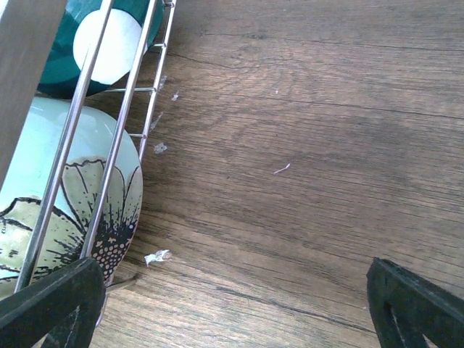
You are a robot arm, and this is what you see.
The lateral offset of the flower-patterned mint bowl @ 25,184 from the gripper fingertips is 8.0 cm left.
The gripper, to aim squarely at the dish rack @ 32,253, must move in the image up.
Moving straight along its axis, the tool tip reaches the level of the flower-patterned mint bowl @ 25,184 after 2.2 cm.
